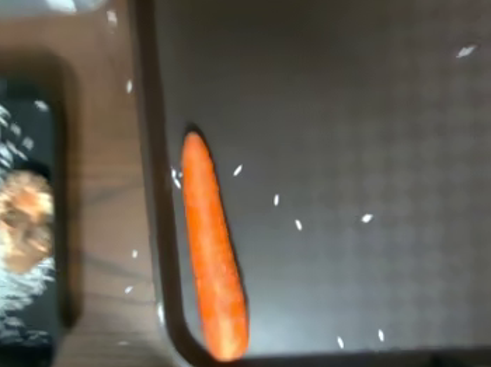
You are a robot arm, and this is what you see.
(1) I'm curious how wide the orange carrot is. Answer in millimetres.
Solution: around 24 mm
(2) Actual length of the orange carrot, please. Answer in millimetres.
Solution: around 149 mm
(3) what depth is the black tray at column 378, row 83 at
Answer in millimetres.
Solution: around 274 mm
(4) Give me the range from the camera to the orange carrot. Answer in millimetres.
Solution: around 289 mm
